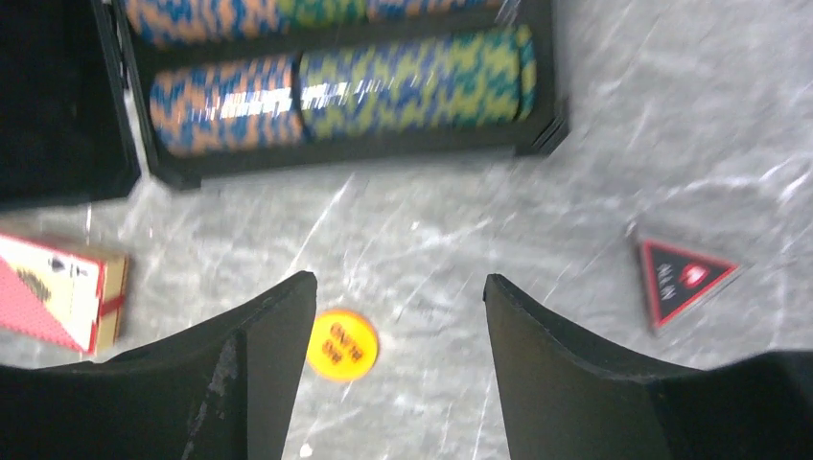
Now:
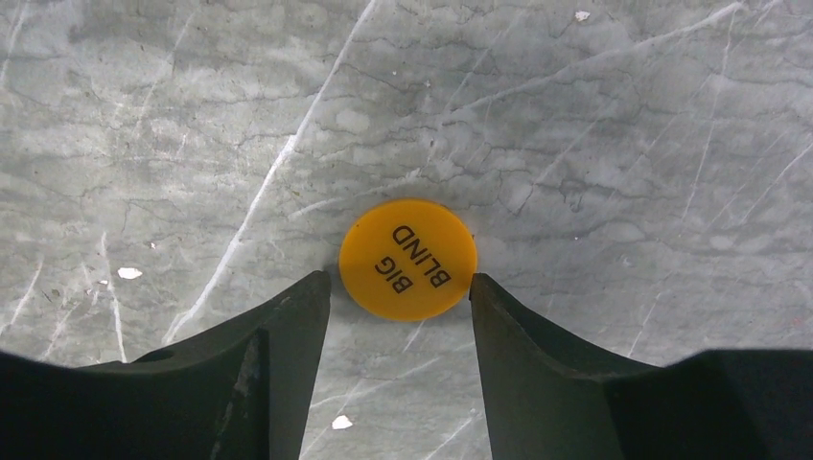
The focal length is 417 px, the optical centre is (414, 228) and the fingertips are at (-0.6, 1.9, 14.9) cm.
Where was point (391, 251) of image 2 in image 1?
[330, 338]
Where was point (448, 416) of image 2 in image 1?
[371, 452]
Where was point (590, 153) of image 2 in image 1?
[431, 289]
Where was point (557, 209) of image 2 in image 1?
[418, 319]
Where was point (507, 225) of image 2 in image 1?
[392, 327]
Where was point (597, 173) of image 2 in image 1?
[438, 300]
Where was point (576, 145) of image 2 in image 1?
[422, 285]
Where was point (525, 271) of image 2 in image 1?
[407, 353]
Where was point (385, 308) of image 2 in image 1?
[329, 372]
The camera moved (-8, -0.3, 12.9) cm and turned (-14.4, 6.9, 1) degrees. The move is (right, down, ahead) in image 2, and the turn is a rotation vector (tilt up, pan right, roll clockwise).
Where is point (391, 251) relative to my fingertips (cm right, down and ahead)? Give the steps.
Match in image 1: (330, 338)
Lens distortion: small
Corrected for the turn = (330, 338) rotated by (14.4, -6.9, -1) degrees = (281, 234)
Disparity in x = 281 − 391 = -110 px
Pixels from centre = 281 − 414 = -133 px
Depth = (focal length × move right − pixels from centre × move ahead) ÷ disparity = (417 × (-8) − (-133) × 12.9) ÷ (-110) = (-3336 − (-1715.7)) ÷ (-110) = -1620.3 ÷ (-110) = 14.7 cm
Right of the camera = (x − centre x) × depth ÷ focal length = (391 − 414) × 14.7 ÷ 417 = -0.8 cm
Down from the camera = (y − centre y) × depth ÷ focal length = (251 − 228) × 14.7 ÷ 417 = 0.8 cm
Offset = (right, down, depth) − fingertips = (-0.8, 0.8, 14.7) − (-0.6, 1.9, 14.9) = (-0.2, -1.1, -0.2) cm
Between the fingers? maybe
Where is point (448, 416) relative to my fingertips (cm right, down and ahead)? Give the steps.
Match in image 1: (371, 452)
Lens distortion: small
Corrected for the turn = (371, 452) rotated by (14.4, -6.9, -1) degrees = (328, 334)
Disparity in x = 328 − 448 = -120 px
Pixels from centre = 328 − 414 = -86 px
Depth = (focal length × move right − pixels from centre × move ahead) ÷ disparity = (417 × (-8) − (-86) × 12.9) ÷ (-120) = (-3336 − (-1109.4)) ÷ (-120) = -2226.6 ÷ (-120) = 18.6 cm
Right of the camera = (x − centre x) × depth ÷ focal length = (448 − 414) × 18.6 ÷ 417 = 1.5 cm
Down from the camera = (y − centre y) × depth ÷ focal length = (416 − 228) × 18.6 ÷ 417 = 8.4 cm
Offset = (right, down, depth) − fingertips = (1.5, 8.4, 18.6) − (-0.6, 1.9, 14.9) = (2.1, 6.5, 3.7) cm
Between the fingers? no
